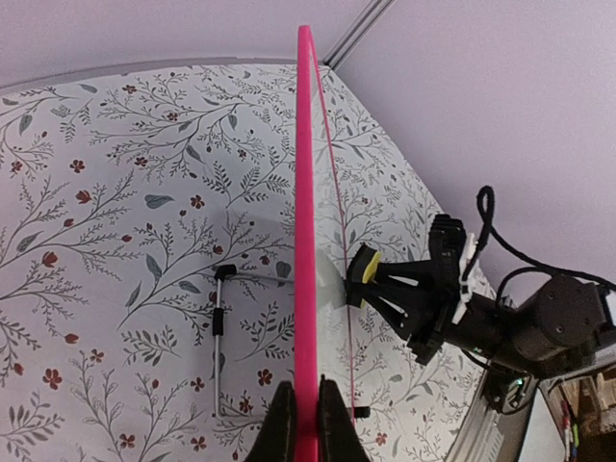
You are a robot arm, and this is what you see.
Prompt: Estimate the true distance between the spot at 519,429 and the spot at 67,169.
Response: Approximately 84.5 cm

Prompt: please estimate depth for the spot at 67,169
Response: Approximately 27.8 cm

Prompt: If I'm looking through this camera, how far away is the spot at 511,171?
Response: Approximately 59.0 cm

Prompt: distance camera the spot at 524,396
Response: Approximately 52.7 cm

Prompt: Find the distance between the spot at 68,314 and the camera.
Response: Approximately 22.4 cm

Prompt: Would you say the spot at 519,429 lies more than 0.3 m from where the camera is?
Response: Yes

